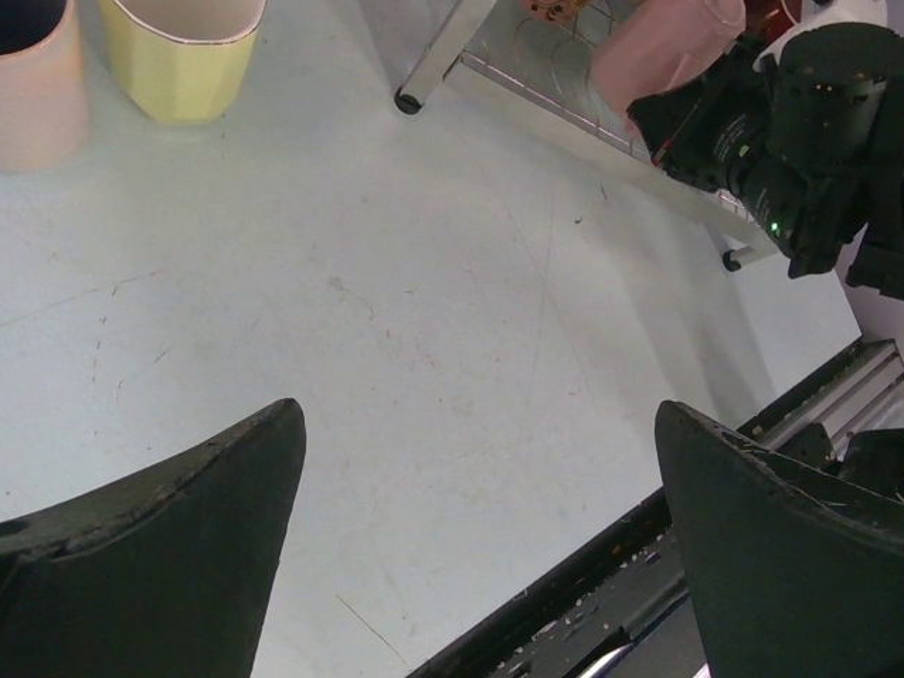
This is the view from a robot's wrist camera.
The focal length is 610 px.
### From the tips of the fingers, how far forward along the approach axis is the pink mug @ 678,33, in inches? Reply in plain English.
The gripper's remaining advance to be level with the pink mug @ 678,33 is 15.5 inches.

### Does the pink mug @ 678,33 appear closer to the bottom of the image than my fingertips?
No.

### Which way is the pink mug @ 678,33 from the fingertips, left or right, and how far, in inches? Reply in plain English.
I need to move sideways to line up with the pink mug @ 678,33, and the move is 6.0 inches to the right.

